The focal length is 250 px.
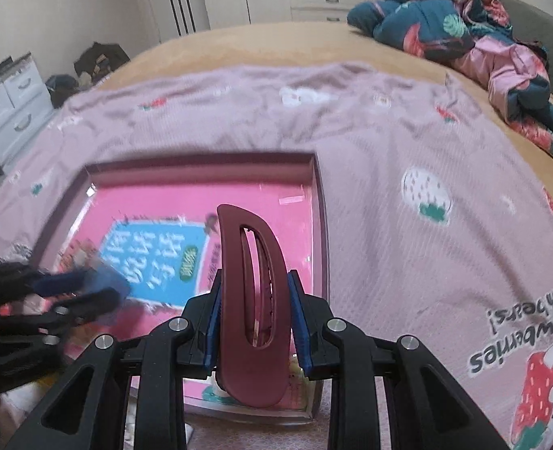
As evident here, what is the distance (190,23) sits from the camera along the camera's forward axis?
6.876 ft

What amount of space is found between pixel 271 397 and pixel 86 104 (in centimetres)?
76.0

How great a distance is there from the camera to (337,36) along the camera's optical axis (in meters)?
0.80

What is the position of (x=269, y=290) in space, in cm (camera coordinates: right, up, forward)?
(-0.3, -2.8, 10.3)

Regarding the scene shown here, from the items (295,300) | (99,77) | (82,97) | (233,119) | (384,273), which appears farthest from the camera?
(99,77)

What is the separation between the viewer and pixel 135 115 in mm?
358

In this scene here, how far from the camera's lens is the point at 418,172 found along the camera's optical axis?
0.24 m

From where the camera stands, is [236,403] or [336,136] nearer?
[236,403]

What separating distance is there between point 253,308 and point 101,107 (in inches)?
24.49

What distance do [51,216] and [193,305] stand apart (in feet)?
0.87

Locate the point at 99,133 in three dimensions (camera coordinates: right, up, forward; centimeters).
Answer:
(-32.9, 17.1, 35.5)

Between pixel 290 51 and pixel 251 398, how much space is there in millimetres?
789

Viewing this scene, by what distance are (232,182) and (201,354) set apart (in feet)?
0.70

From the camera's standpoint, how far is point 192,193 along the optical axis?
0.26 meters

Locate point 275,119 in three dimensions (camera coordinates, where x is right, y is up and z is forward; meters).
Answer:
(0.000, 0.145, 0.322)

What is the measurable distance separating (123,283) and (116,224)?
106 millimetres

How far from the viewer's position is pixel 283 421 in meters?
0.11

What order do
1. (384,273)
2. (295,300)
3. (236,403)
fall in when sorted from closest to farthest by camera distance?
(295,300), (236,403), (384,273)

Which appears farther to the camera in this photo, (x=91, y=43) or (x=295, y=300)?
(x=91, y=43)

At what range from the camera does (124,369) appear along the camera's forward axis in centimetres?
5.8

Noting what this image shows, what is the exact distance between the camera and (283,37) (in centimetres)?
77.4

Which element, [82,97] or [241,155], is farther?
[82,97]

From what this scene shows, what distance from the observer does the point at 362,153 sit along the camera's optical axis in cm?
26.9
